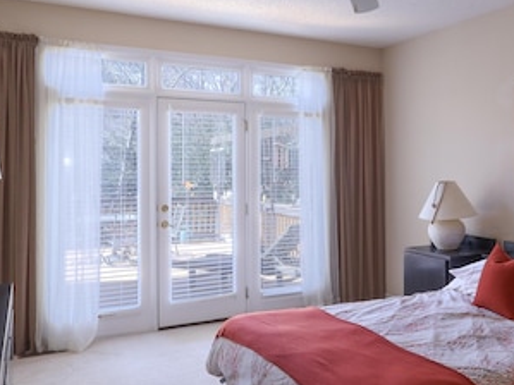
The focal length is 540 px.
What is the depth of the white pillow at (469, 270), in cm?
375.6
